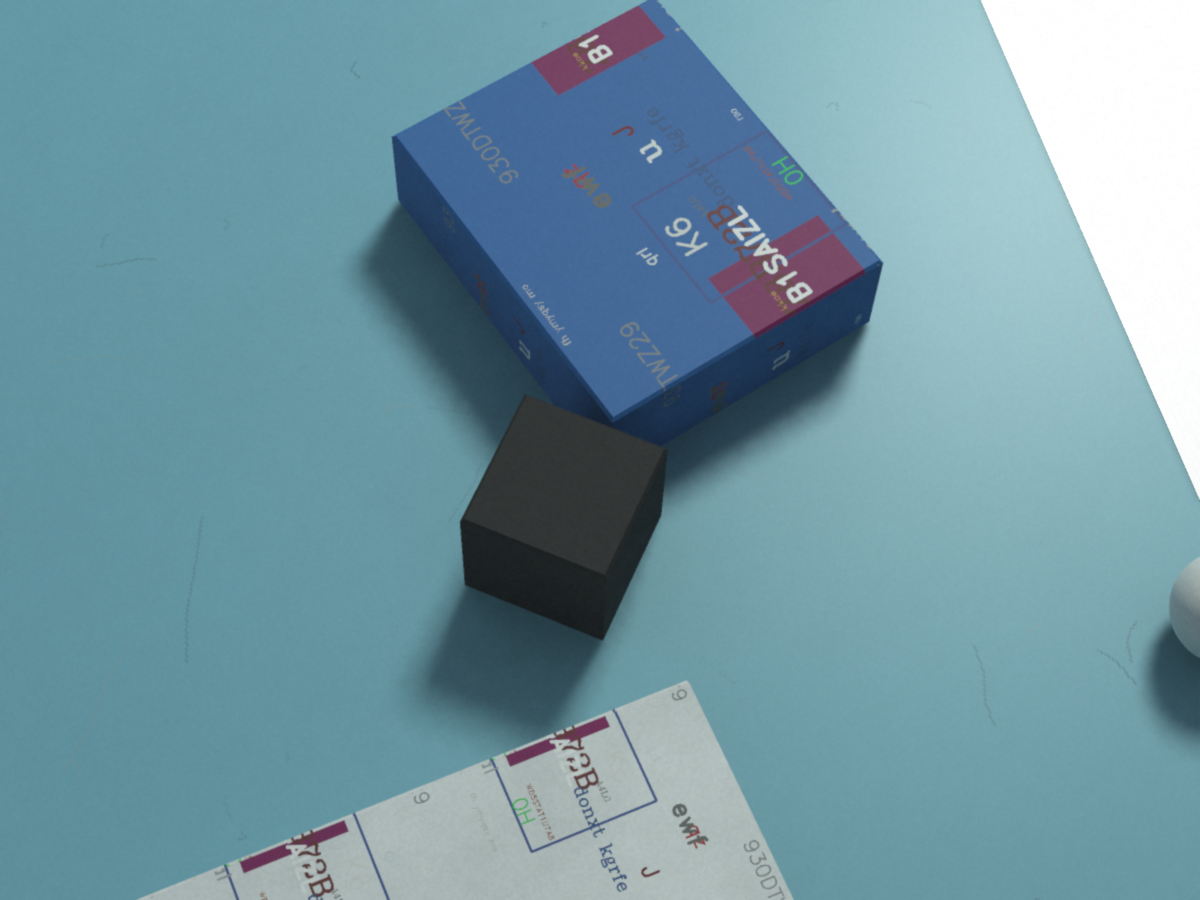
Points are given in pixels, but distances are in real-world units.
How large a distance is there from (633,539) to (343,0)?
0.599 ft

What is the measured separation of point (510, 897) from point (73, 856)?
3.73 inches

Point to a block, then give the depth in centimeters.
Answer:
(563,516), 49.7 centimeters

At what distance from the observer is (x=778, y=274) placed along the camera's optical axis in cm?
53.3

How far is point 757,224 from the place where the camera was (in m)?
0.540

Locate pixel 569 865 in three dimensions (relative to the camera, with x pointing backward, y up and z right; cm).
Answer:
(-48.6, -8.7, -0.6)

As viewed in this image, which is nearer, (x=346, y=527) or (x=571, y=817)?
(x=571, y=817)

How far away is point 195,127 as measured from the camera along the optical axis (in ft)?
1.914

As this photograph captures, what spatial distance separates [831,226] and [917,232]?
4.1cm

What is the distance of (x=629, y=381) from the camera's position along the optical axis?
1.704ft

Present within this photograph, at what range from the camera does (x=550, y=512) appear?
0.497 metres

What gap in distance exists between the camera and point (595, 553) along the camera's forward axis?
49.3cm

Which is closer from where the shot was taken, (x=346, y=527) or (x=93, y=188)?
(x=346, y=527)

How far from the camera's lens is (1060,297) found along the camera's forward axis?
56.5 cm

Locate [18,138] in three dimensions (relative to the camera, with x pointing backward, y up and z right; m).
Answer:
(-0.581, 0.078, -0.145)

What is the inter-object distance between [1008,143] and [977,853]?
187 mm

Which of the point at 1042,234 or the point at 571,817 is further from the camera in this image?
the point at 1042,234

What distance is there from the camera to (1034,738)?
0.512m
